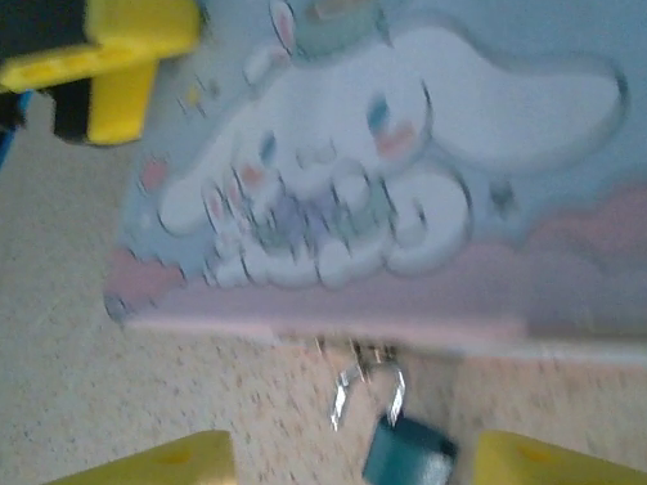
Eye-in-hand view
**Question:** For the log: distance between the point at (x=252, y=389) and the tiny dark padlock seen at (x=407, y=461) (centimetres)? No need to be exact.
**Answer:** 9

**Question:** For the log: distance between the point at (x=373, y=45) and the point at (x=521, y=143) (centimetres)? No need to be exact.
**Answer:** 4

**Question:** For the log: distance between the point at (x=228, y=153) and the point at (x=52, y=391) (centimetres)? No need to be exact.
**Answer:** 28

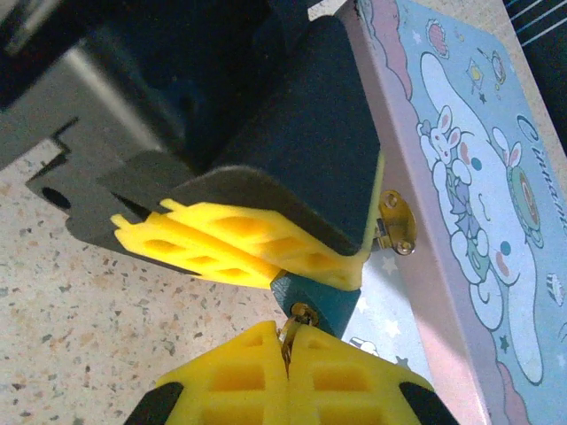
**Question:** For the log: distance between the key seen at (x=299, y=316) and the tin box seen at (x=461, y=221) (centimetres)? No need to be exact.
**Answer:** 7

**Question:** For the log: distance between the point at (x=450, y=291) and the point at (x=32, y=96) (centimetres)? No need to be exact.
**Answer:** 11

**Question:** For the log: distance between the point at (x=399, y=381) and the point at (x=498, y=409) (centimetres)? No need to be exact.
**Answer:** 7

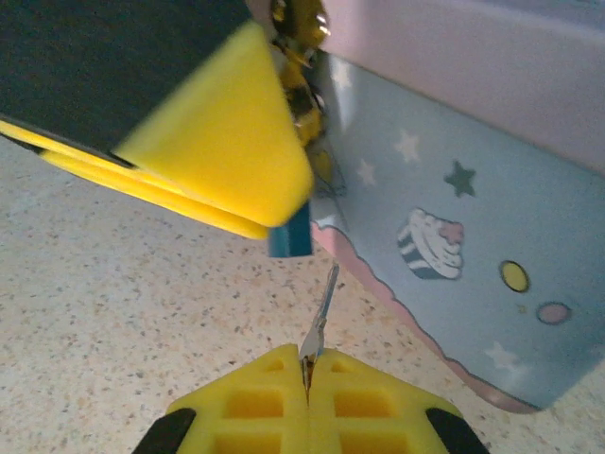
**Question:** For the log: distance between the point at (x=129, y=284) and the point at (x=148, y=300) (centimetres)? No need to be exact.
**Answer:** 2

**Question:** For the log: distance between the point at (x=193, y=55) and the point at (x=175, y=358) (centimetres)? No need to be exact.
**Answer:** 15

**Question:** For the log: distance between the point at (x=364, y=336) and the point at (x=174, y=20) (centimetres)? No need to be exact.
**Answer:** 13

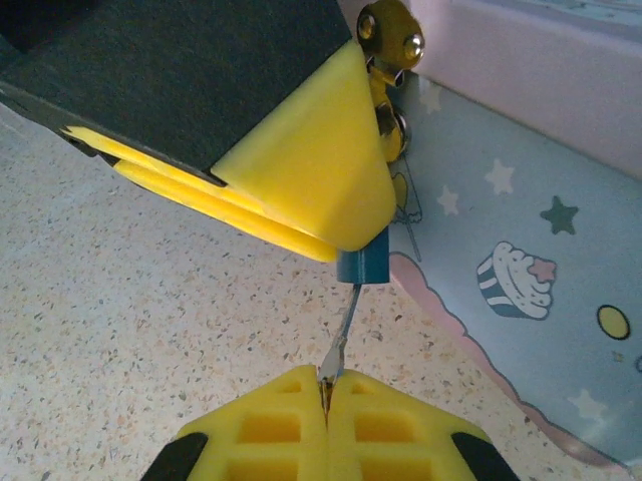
**Question:** For the log: distance between the point at (x=117, y=310) and the padlock seen at (x=363, y=267) (centimetres)? No need to be exact.
**Answer:** 19

**Question:** For the log: distance between the point at (x=157, y=260) and the point at (x=66, y=352) (centimetres)? No need to be exact.
**Answer:** 7

**Question:** For the log: distance between the point at (x=409, y=338) and the point at (x=168, y=397) (centimetres)? No need to be exact.
**Answer:** 12

